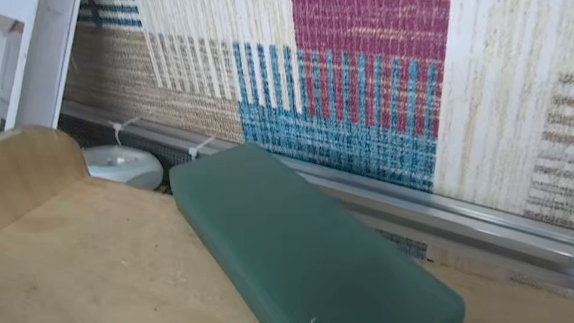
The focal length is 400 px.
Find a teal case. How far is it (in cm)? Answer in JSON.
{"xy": [362, 319], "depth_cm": 17.1}
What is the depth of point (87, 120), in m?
0.53
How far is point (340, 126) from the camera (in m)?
0.38
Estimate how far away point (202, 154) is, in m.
0.44
